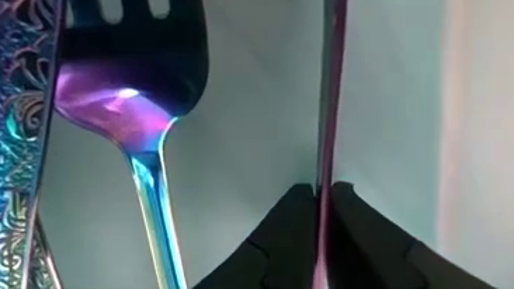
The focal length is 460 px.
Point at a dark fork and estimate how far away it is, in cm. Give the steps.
Position in the image: (135, 61)
Edge pixels: (58, 83), (206, 78)
Size in pixels = sqrt((206 - 58)**2 + (83 - 78)**2) = 148 px
True size ~ 2.9 cm
Depth = focal length * true size / size in pixels = 460 * 2.9 / 148 = 9.0 cm
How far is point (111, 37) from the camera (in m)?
0.090
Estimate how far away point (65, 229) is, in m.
0.110
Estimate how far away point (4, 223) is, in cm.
9.5
